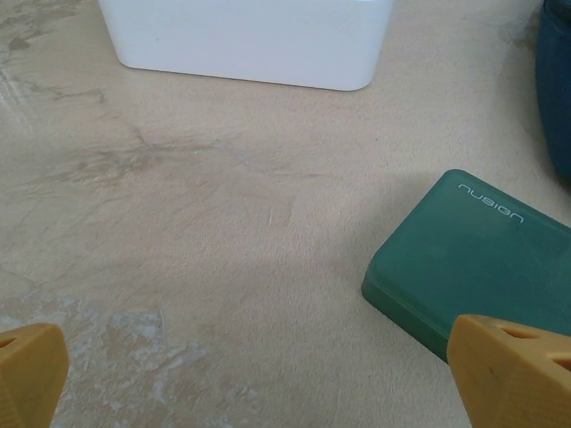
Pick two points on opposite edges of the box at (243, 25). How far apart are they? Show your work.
Actual size ≈ 17.0 cm
Edges: (107, 25), (386, 25)
Size in the image = 386 - 107 = 279 px
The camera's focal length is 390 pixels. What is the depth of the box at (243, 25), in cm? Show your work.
Distance = focal length × actual size / size in the image = 390 × 17.0 / 279 = 23.8 cm
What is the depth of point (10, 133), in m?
0.227
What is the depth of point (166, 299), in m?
0.163
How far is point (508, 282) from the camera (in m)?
0.138
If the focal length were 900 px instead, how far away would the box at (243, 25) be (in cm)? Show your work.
Distance = focal length × actual size / size in the image = 900 × 17.0 / 279 = 54.8 cm
